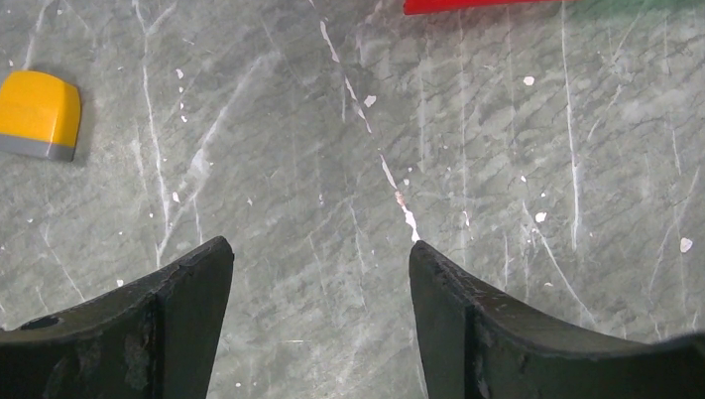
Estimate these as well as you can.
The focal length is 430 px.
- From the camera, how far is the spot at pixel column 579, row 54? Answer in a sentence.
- That's 30.4 centimeters.
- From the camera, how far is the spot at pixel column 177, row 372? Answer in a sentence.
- That's 9.7 centimeters.
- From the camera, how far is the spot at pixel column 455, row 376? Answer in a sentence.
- That's 9.4 centimeters.
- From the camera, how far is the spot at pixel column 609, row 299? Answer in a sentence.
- That's 30.2 centimeters.
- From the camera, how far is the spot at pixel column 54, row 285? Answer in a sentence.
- That's 27.1 centimeters.
